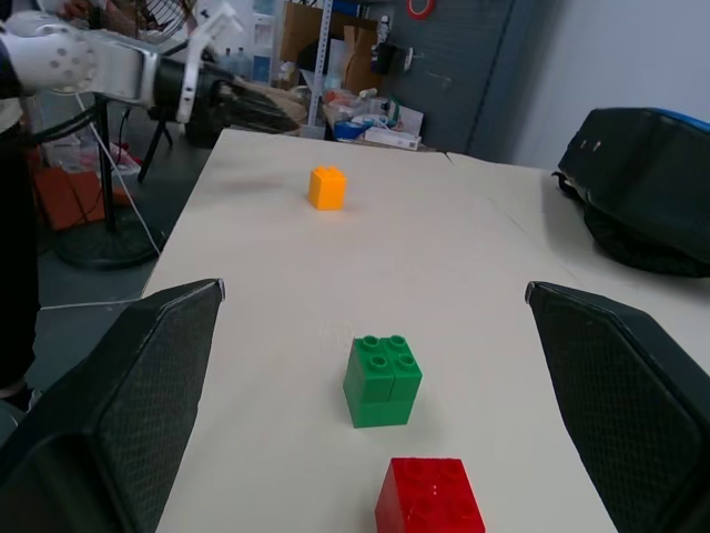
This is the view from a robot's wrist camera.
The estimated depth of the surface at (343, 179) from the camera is 47 centimeters.
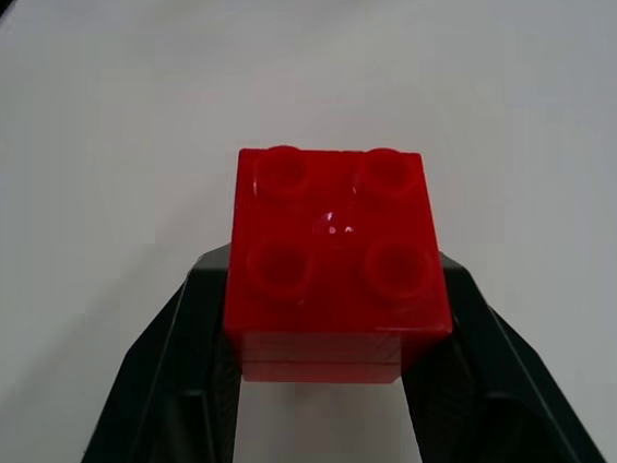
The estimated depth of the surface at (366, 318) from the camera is 6 centimeters.
